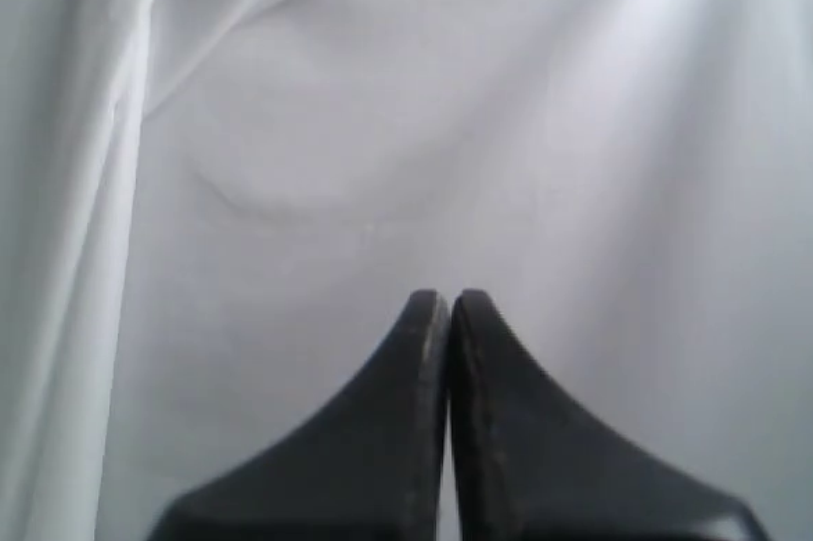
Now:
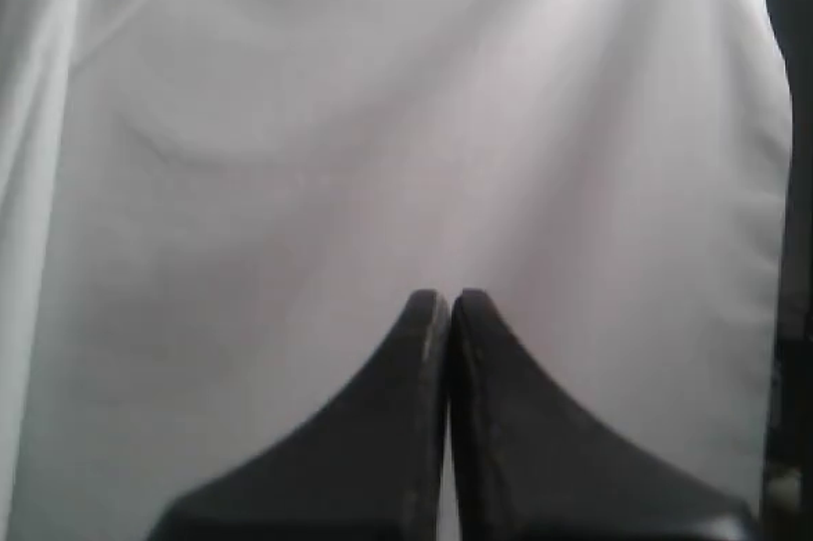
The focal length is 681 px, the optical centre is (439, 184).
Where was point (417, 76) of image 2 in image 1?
[486, 116]
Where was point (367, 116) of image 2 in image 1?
[435, 159]
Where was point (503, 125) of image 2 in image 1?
[578, 163]
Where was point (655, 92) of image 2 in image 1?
[744, 122]
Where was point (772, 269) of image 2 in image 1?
out of view
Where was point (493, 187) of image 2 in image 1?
[570, 229]
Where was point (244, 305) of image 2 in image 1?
[314, 357]
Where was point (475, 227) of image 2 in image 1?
[553, 272]
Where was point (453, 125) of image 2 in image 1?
[525, 165]
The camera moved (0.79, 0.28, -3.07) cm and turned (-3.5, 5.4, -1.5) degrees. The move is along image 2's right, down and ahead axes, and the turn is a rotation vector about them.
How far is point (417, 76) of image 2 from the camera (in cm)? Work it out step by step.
Match in image 1: (486, 116)
Lens distortion: small
Corrected for the turn = (486, 116) rotated by (3.5, -5.4, 1.5) degrees = (424, 74)
Parallax in x = 424 − 417 = 7 px, too small to triangulate
Depth ≈ 76.9 cm
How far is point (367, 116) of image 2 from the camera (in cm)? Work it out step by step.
Match in image 1: (435, 159)
Lens distortion: small
Corrected for the turn = (435, 159) rotated by (3.5, -5.4, 1.5) degrees = (372, 116)
Parallax in x = 372 − 367 = 5 px, too small to triangulate
Depth ≈ 76.2 cm
